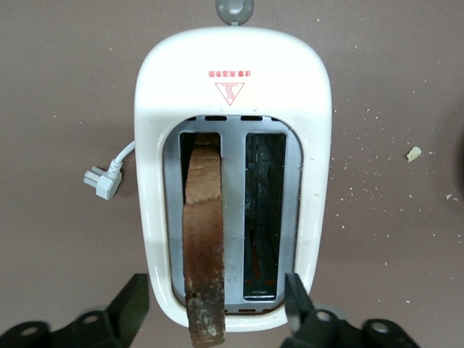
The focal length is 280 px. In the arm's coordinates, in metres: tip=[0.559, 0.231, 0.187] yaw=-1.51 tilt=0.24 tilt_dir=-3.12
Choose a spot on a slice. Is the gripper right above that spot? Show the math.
Slice: pixel (202, 239)
Where the gripper would land: (216, 283)
Offset right in the image ≈ -0.003 m
Offset up in the image ≈ 0.042 m
Image right, in the arm's axes = (cos(yaw), sin(yaw)) = (cos(-1.51), sin(-1.51)) = (0.061, -0.998)
Image up, in the arm's axes = (-sin(yaw), cos(yaw)) = (0.998, 0.061)
Move = offset right × image right + offset up × image up = -0.003 × (0.061, -0.998) + 0.042 × (0.998, 0.061) = (0.042, 0.006) m
Goal = tip + move = (0.559, 0.231) + (0.042, 0.006) = (0.601, 0.237) m
Length of the move = √(0.042² + 0.006²) = 0.042 m
Lined up (within 0.02 m)? 0.042 ≥ 0.02, so no
